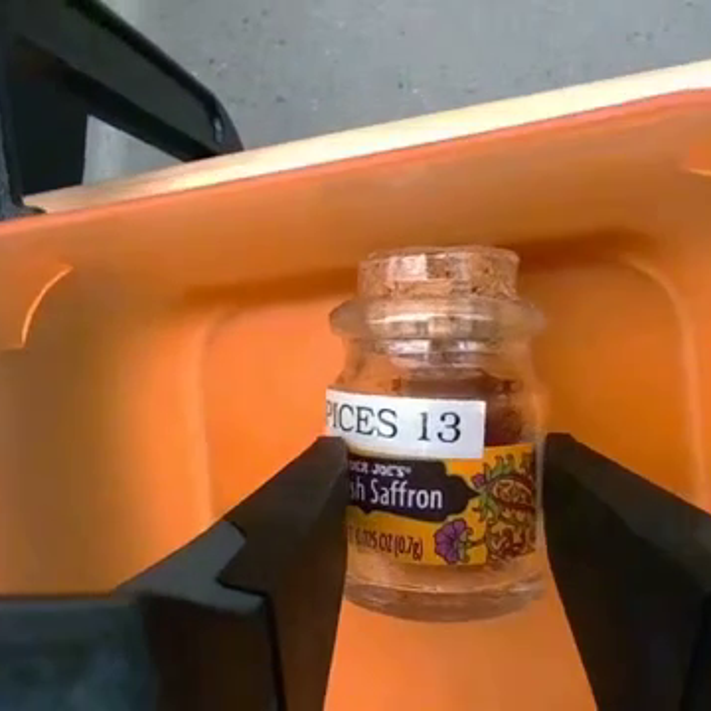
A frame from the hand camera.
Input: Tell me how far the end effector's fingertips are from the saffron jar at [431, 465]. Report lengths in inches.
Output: 0.7 inches
